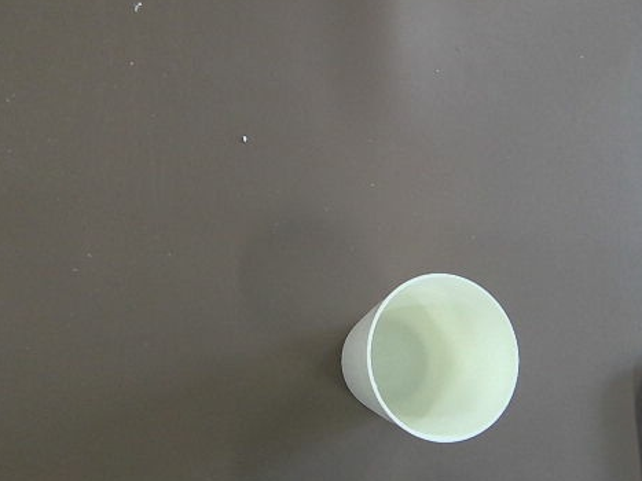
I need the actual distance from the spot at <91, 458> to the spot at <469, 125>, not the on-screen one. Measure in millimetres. About 298 mm apart.
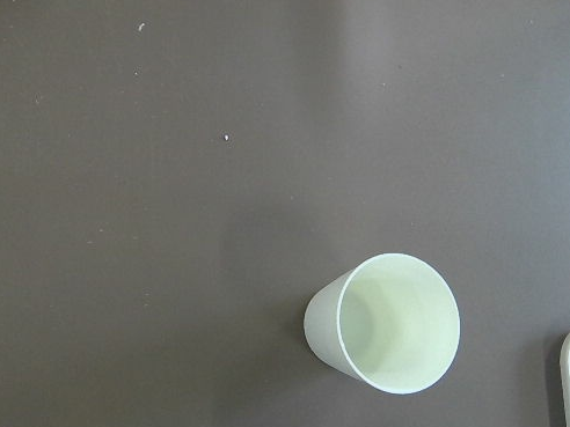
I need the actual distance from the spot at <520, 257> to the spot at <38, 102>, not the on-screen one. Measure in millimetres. About 377 mm apart.
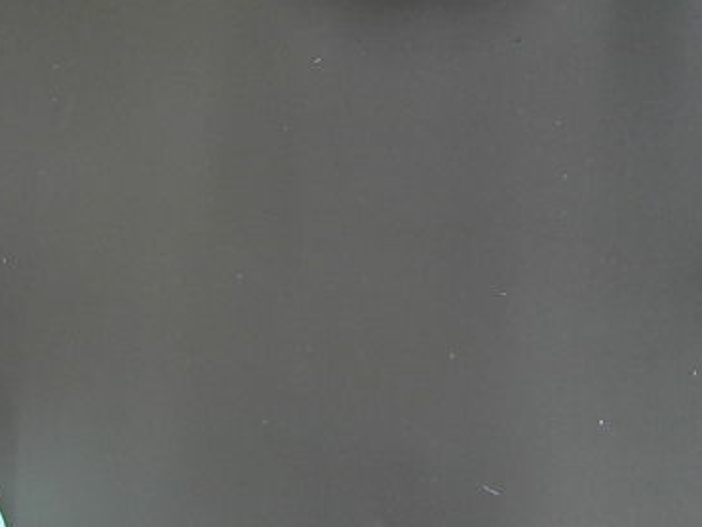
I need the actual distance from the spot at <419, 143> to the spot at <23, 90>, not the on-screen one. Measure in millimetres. About 165 mm apart.
